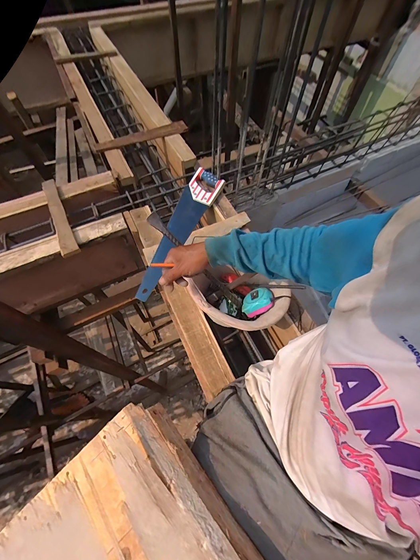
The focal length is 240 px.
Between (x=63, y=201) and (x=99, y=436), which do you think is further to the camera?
(x=63, y=201)

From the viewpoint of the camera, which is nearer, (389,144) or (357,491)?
(357,491)

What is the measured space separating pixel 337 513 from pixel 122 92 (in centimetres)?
198.5

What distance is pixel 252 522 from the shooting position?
40.5cm

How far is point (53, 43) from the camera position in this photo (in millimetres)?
1506

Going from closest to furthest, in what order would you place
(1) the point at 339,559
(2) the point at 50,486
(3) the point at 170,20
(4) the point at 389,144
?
(1) the point at 339,559 < (2) the point at 50,486 < (4) the point at 389,144 < (3) the point at 170,20

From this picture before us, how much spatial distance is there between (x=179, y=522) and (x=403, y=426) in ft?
1.203

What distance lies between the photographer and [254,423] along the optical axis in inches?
17.77

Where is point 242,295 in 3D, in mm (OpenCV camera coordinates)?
(95, 47, 704)

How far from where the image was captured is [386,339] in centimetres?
21.0

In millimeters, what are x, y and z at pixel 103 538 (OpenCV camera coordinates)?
(-173, 421, 386)

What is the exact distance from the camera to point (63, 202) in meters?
0.873

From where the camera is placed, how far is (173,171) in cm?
113.2

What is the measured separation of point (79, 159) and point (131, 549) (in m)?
1.796

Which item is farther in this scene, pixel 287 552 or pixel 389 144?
pixel 389 144

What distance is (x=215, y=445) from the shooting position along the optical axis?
45.3cm

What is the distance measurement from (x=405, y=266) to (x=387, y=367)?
0.087 meters

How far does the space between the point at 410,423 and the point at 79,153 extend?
1985 millimetres

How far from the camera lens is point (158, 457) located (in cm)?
40.1

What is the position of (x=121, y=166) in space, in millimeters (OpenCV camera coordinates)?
(-357, -460, 960)

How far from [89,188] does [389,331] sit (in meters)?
0.993

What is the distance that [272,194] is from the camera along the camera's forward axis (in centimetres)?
126.6

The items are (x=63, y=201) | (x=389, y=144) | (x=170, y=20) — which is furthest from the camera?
(x=170, y=20)
